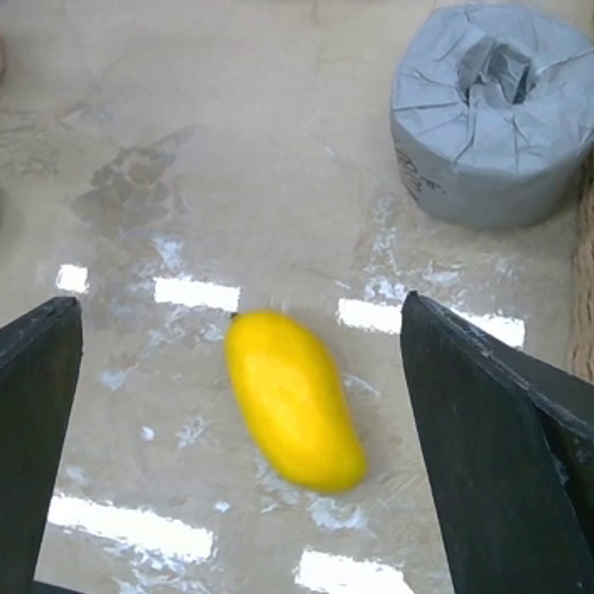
Input: Which direction would be a mistaken instruction for sliding from the yellow mango over to the grey-wrapped roll in this image, right or left?
Output: left
Input: When a scanner sweeps this picture from top to bottom, does it reach the grey-wrapped roll later than the yellow mango?
Output: no
Input: Pulling the grey-wrapped roll toward the side edge of the photo it's farthest from: right or left?
Output: left
Input: In standard image coordinates, where y grows downward, which of the grey-wrapped roll or the yellow mango has the larger y value?
Output: the yellow mango
